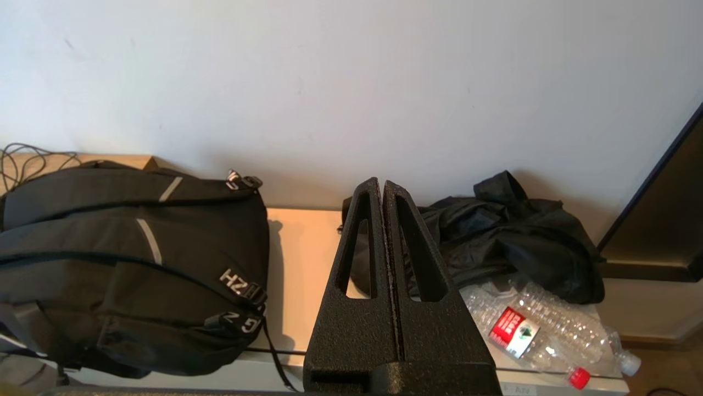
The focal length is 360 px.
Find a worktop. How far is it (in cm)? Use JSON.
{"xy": [299, 247], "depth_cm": 75.0}
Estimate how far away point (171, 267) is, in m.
0.468
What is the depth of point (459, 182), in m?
0.734
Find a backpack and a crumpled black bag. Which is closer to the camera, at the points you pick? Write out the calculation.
Backpack: at (126, 258), depth ≈ 46.3 cm
Crumpled black bag: at (510, 242), depth ≈ 58.7 cm
Depths: 46.3 < 58.7
Answer: backpack
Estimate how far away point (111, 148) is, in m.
0.746
